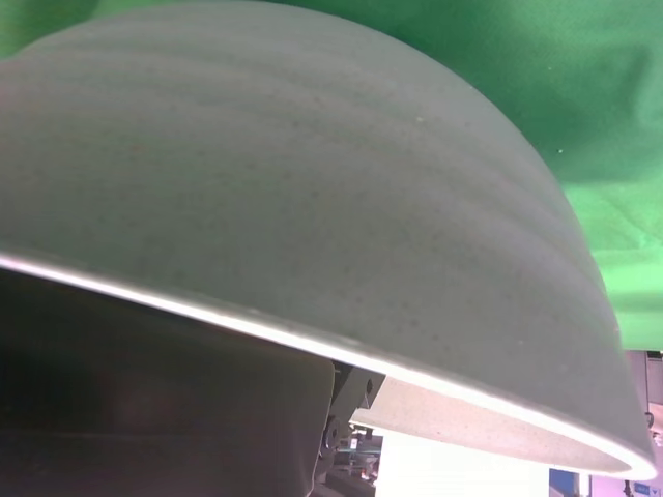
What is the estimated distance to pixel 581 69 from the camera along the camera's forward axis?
0.371ft

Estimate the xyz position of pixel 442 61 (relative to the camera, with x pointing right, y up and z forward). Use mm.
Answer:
(32, 55, 119)

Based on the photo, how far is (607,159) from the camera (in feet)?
0.49

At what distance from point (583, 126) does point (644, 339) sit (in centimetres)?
44.6

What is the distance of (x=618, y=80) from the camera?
115mm

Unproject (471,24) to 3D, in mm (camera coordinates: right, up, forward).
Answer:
(35, 58, 104)

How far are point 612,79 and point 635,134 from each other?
0.03m

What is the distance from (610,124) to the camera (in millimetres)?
132

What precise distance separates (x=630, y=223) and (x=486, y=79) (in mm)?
128

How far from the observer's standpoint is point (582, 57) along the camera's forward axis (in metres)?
0.11

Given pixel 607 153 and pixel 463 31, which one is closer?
pixel 463 31

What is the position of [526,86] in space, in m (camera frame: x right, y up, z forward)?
(0.058, 0.049, 0.122)

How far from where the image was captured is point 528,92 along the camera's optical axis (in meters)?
0.12

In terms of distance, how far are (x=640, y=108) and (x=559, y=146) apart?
2.8 cm

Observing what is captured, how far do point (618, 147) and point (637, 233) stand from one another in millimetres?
87

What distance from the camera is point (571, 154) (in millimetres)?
151

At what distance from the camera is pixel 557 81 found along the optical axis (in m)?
0.12

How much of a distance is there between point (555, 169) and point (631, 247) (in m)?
0.10

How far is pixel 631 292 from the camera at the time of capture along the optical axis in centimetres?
29.9
